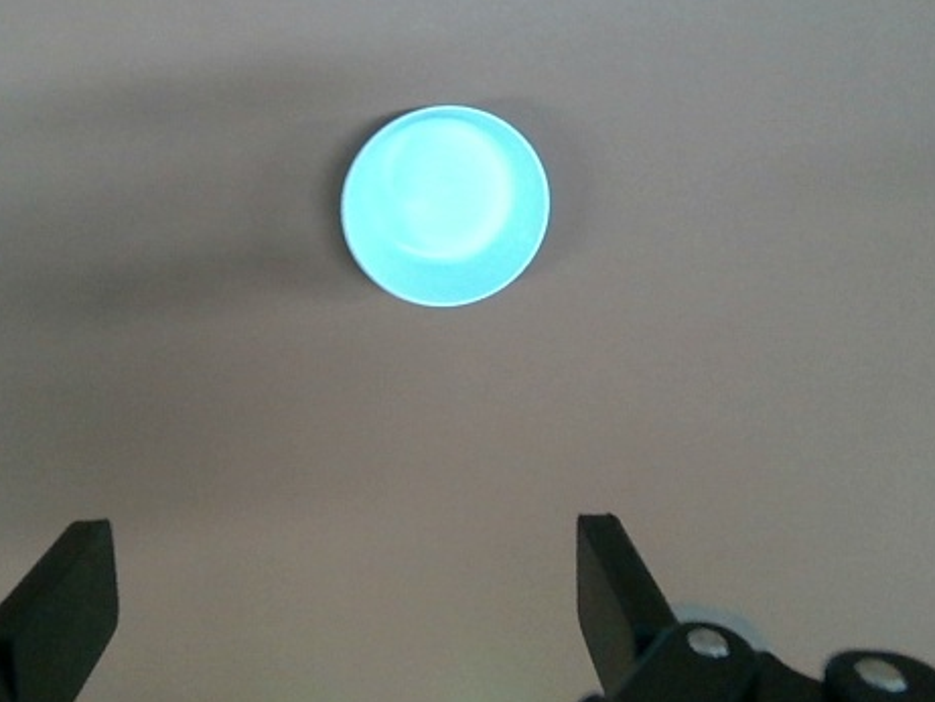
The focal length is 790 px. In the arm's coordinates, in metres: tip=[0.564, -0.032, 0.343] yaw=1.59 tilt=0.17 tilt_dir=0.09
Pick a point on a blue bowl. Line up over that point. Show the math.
Blue bowl: pixel (443, 205)
Where the gripper would land: (367, 189)
Offset right in the picture ≈ 0.048 m
Offset up in the picture ≈ -0.014 m
Picture right, in the arm's axes = (cos(yaw), sin(yaw)) = (cos(1.59), sin(1.59)) = (-0.019, 1.000)
Picture up, in the arm's axes = (-sin(yaw), cos(yaw)) = (-1.000, -0.019)
Move = offset right × picture right + offset up × picture up = 0.048 × (-0.019, 1.000) + (-0.014) × (-1.000, -0.019) = (0.013, 0.048) m
Target = tip + move = (0.564, -0.032) + (0.013, 0.048) = (0.577, 0.016) m
Distance to move = √(0.013² + 0.048²) = 0.050 m
Lined up before the move (within 0.02 m)? 0.050 ≥ 0.02, so no
